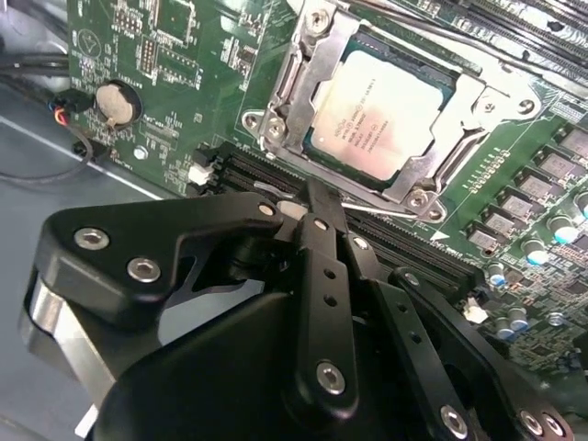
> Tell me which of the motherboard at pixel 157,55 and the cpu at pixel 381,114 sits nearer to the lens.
the cpu
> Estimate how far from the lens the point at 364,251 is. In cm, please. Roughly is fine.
12 centimeters
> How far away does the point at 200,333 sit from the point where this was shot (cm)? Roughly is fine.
7 centimeters
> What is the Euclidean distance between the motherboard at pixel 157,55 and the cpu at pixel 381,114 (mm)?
104 millimeters
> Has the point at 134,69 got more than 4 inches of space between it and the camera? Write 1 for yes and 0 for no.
1
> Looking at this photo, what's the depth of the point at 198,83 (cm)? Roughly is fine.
17 centimeters
